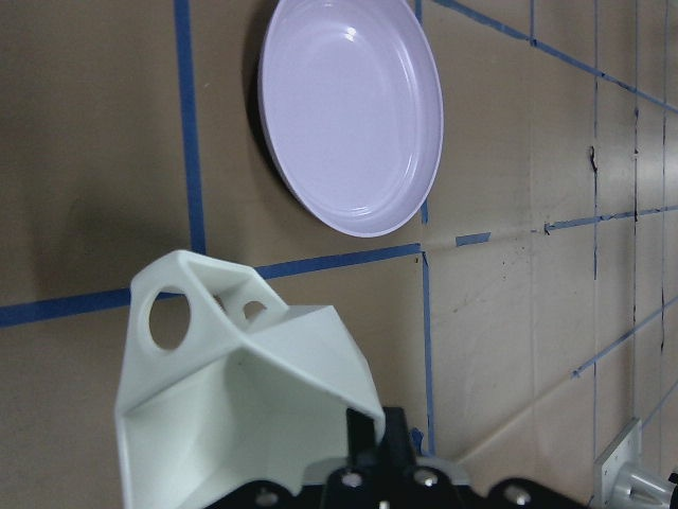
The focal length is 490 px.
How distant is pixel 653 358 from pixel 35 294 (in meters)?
1.263

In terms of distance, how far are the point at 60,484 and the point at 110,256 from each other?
0.394 ft

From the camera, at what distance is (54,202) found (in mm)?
245

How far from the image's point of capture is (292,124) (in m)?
0.342

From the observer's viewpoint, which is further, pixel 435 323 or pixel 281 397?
pixel 435 323

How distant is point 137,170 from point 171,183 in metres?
0.021

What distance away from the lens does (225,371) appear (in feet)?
0.650

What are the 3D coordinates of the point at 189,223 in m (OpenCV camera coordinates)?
(-0.094, -0.018, 0.297)

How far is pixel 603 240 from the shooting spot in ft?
2.780

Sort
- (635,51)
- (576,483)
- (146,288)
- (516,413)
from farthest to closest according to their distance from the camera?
(635,51), (576,483), (516,413), (146,288)

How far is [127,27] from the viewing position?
26.6 cm

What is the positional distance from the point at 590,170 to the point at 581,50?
0.184 m

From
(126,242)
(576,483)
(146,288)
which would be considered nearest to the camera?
(146,288)

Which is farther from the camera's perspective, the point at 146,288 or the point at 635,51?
the point at 635,51

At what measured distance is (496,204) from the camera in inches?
22.38

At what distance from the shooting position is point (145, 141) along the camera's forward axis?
277mm

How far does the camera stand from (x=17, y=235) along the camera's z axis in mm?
234

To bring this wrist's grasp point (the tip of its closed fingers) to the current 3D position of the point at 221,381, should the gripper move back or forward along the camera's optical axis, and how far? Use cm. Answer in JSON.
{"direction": "forward", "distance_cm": 3.6}

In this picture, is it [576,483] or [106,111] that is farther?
[576,483]

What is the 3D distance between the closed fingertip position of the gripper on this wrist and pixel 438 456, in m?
0.383

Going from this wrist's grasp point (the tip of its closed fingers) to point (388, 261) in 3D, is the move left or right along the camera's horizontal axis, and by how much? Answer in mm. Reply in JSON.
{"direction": "right", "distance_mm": 28}

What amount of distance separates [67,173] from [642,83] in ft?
3.536

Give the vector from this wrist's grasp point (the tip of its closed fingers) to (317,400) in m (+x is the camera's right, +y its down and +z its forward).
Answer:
(-0.022, 0.000, 0.034)

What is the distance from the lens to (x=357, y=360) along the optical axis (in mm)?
176

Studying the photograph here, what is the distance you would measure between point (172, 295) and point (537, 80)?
0.554 metres

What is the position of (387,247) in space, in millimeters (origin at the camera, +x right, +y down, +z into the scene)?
(38, -5, 432)

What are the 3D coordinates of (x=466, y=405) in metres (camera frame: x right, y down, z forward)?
(0.135, 0.167, 0.540)
